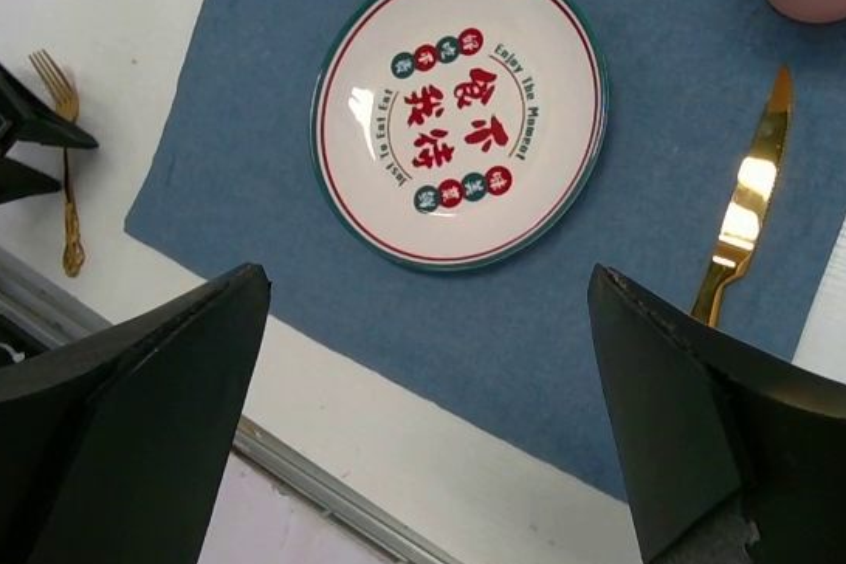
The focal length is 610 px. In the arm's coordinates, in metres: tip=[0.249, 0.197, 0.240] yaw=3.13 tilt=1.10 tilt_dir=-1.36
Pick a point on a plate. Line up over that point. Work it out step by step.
Plate: pixel (460, 113)
Going straight down, the gripper lands at: (591, 302)
Offset right in the picture ≈ -0.079 m
Offset up in the picture ≈ 0.121 m
Picture right, in the arm's axes = (cos(yaw), sin(yaw)) = (cos(3.13), sin(3.13)) = (-1.000, 0.012)
Picture up, in the arm's axes = (-sin(yaw), cos(yaw)) = (-0.012, -1.000)
Move = offset right × picture right + offset up × picture up = -0.079 × (-1.000, 0.012) + 0.121 × (-0.012, -1.000) = (0.078, -0.122) m
Target = tip + move = (0.249, 0.197) + (0.078, -0.122) = (0.327, 0.075) m
Length of the move = √(0.078² + (-0.122)²) = 0.145 m
Lined up to begin with (within 0.02 m)? 0.145 ≥ 0.02, so no
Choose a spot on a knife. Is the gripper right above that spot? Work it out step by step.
Knife: pixel (744, 203)
Going straight down, the gripper lands at: (591, 302)
Offset right in the picture ≈ 0.083 m
Offset up in the picture ≈ 0.053 m
Picture right, in the arm's axes = (cos(yaw), sin(yaw)) = (cos(3.13), sin(3.13)) = (-1.000, 0.012)
Picture up, in the arm's axes = (-sin(yaw), cos(yaw)) = (-0.012, -1.000)
Move = offset right × picture right + offset up × picture up = 0.083 × (-1.000, 0.012) + 0.053 × (-0.012, -1.000) = (-0.084, -0.052) m
Target = tip + move = (0.249, 0.197) + (-0.084, -0.052) = (0.165, 0.145) m
Length of the move = √((-0.084)² + (-0.052)²) = 0.099 m
Lined up (within 0.02 m)? 0.099 ≥ 0.02, so no
